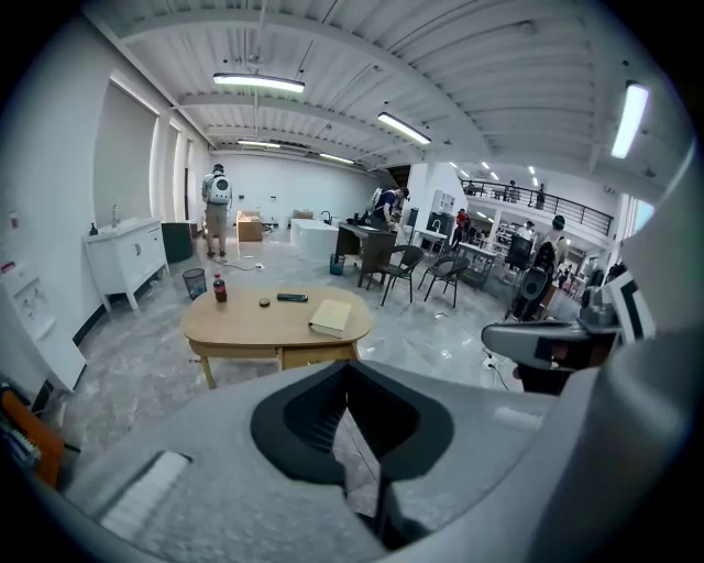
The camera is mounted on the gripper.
### Please determine whether the surface at [404, 302] is closer to the camera than the surface at [344, 275].
Yes

### Give me the range from the camera to the surface at [233, 267]. Use centimeters. Leave out the unit.
220

### Let me know whether the surface at [238, 164] is farther from the camera than 200 cm.
Yes

### So is the surface at [246, 186] further from the camera than 180 cm, would you say?
Yes

### quick q: the surface at [226, 194] under 150 cm from the cam?
No

### How far from the camera would you say the surface at [378, 238] is, in centimeters? Leave out the unit.
204

### Any idea how far the surface at [344, 275] is from the surface at [226, 194], in centimeters? Leave out the unit.
223

